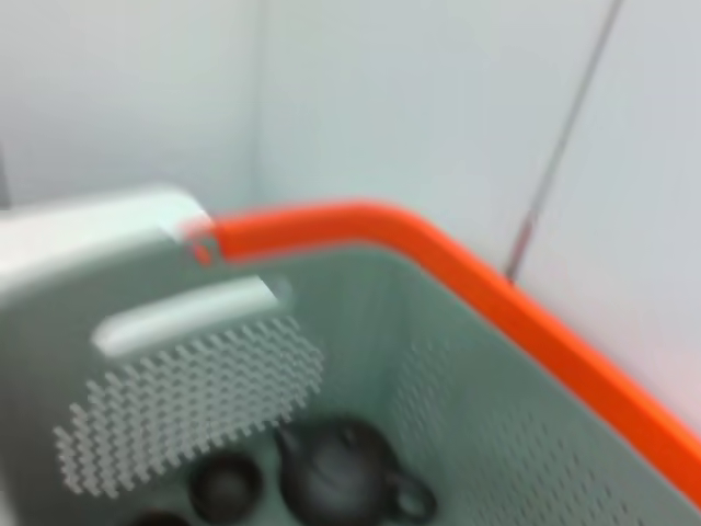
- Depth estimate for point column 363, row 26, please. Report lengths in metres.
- ~0.572m
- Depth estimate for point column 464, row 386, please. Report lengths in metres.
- ~0.397m
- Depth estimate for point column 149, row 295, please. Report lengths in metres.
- ~0.335m
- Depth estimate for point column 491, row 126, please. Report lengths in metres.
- ~0.458m
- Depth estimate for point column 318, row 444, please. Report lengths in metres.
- ~0.420m
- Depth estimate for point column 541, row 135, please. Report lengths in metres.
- ~0.421m
